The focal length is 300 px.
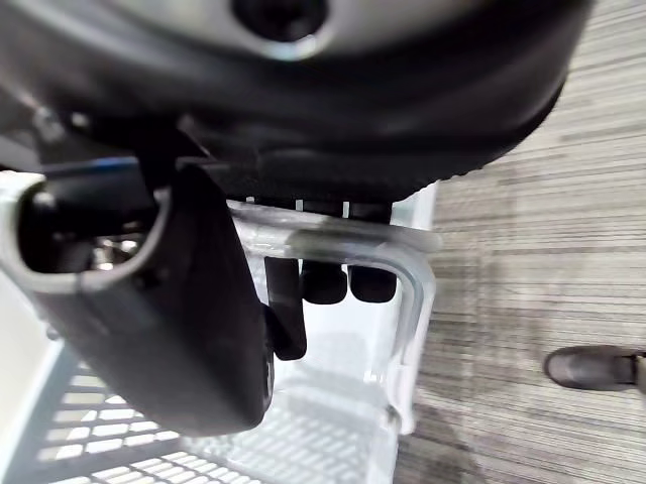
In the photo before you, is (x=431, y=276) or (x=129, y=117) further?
(x=431, y=276)

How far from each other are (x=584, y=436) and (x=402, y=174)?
60.1cm

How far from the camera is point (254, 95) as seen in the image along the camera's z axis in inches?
1.70

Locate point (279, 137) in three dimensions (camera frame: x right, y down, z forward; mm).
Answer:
(-8, -18, 51)

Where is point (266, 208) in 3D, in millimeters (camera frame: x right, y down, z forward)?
(-22, -13, 107)

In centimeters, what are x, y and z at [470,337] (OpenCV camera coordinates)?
(24.7, 15.9, 53.0)

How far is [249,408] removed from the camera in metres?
0.077

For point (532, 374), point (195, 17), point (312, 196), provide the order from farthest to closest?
point (532, 374) → point (312, 196) → point (195, 17)

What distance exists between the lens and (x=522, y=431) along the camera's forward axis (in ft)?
1.546

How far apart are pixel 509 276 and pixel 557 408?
0.211 m

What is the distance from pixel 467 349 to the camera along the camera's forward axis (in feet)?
1.730

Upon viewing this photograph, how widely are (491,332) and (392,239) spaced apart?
50.8cm

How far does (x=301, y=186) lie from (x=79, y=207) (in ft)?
0.144

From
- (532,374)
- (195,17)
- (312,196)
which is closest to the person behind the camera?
(195,17)

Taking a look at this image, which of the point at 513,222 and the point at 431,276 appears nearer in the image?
the point at 431,276

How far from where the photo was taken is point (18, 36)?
0.035 metres

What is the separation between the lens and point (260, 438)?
1.121ft

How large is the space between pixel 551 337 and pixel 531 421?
135mm

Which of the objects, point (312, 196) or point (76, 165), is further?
point (312, 196)

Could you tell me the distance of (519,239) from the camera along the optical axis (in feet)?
1.787

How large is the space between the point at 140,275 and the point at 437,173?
0.198 ft

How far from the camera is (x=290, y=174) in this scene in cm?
6.4

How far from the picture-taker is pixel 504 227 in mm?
560
